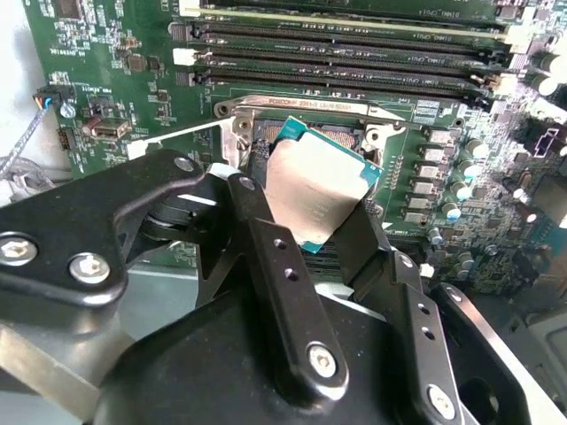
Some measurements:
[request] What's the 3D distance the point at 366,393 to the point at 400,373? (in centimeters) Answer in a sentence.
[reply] A string stretched from the point at 366,393 to the point at 400,373 would measure 1.0 cm.
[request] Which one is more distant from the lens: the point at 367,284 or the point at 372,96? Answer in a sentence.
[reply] Of the point at 367,284 and the point at 372,96, the more distant from the viewpoint is the point at 372,96.
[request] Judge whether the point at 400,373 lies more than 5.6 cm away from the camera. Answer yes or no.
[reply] Yes.
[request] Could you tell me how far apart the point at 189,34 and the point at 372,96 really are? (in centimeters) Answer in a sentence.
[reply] The estimated distance from the point at 372,96 to the point at 189,34 is 9.3 cm.
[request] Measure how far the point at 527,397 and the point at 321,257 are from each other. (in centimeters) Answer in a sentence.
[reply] Taking depth into account, the point at 527,397 and the point at 321,257 are 16.0 cm apart.
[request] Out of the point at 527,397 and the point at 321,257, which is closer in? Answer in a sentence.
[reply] Of the point at 527,397 and the point at 321,257, the shallower in depth is the point at 527,397.
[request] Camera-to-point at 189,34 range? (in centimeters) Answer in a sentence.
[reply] Along the camera's viewing axis, the point at 189,34 is 15.4 cm out.
